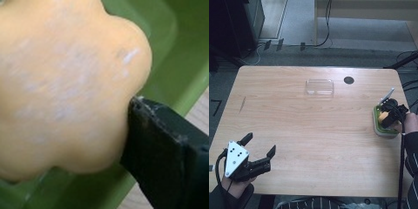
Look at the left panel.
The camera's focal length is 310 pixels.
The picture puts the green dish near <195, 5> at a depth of 126 mm.
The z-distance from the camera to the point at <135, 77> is 82 mm.
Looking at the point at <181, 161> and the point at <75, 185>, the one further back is the point at <75, 185>.
